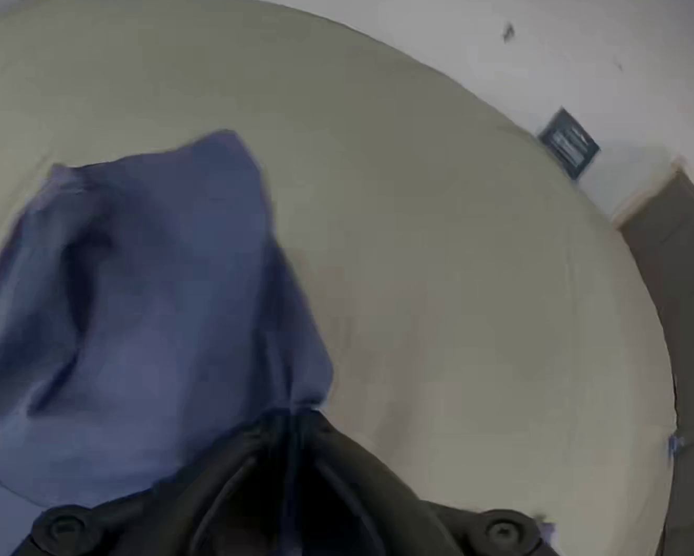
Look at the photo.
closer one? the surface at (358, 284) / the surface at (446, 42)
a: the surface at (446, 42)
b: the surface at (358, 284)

b

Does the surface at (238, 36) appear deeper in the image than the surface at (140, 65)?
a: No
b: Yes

b

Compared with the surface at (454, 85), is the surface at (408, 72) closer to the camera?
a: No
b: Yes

b

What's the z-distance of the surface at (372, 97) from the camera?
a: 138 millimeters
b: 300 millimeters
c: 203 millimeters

b

